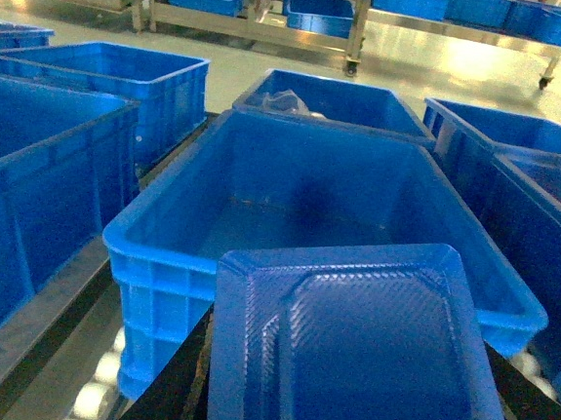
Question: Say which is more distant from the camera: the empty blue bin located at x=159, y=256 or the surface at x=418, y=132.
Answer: the surface at x=418, y=132

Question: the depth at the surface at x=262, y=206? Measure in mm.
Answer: approx. 692 millimetres

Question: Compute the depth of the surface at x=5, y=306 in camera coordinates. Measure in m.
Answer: approx. 0.384 metres

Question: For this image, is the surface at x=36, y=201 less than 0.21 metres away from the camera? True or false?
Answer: false

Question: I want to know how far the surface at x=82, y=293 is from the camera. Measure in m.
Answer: approx. 0.433 metres

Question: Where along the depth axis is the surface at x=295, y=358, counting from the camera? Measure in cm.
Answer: approx. 6.1 centimetres

